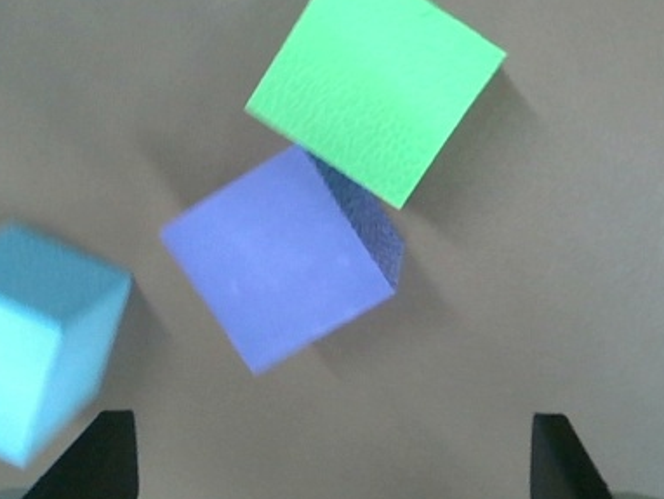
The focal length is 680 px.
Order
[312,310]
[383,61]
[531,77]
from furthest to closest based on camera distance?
[531,77] → [312,310] → [383,61]

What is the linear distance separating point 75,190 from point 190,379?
0.10 m

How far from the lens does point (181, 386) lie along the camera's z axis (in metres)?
0.32

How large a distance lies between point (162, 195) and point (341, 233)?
0.10 meters

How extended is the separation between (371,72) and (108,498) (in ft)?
0.45

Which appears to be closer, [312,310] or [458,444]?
[312,310]

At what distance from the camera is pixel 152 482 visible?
33.8 centimetres

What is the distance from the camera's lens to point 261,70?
0.27 meters

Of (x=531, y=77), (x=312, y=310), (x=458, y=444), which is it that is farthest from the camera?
(x=458, y=444)

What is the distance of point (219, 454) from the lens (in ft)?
1.07

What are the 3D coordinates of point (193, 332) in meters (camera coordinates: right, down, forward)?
(-0.062, 0.037, 0.312)

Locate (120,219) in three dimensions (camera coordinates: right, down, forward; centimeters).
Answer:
(-9.2, -1.3, 30.2)

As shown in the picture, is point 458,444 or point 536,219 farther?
point 458,444

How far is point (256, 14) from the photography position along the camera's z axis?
0.879 feet

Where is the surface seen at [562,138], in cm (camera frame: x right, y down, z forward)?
(9.2, -4.5, 26.3)

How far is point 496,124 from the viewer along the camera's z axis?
10.45 inches

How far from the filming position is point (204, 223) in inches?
9.13

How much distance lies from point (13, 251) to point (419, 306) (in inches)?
6.78

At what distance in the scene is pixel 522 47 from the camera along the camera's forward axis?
0.838ft

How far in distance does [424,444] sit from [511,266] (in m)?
0.09

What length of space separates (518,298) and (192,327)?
0.14 metres

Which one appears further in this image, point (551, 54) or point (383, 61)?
point (551, 54)

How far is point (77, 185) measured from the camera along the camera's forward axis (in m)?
0.30
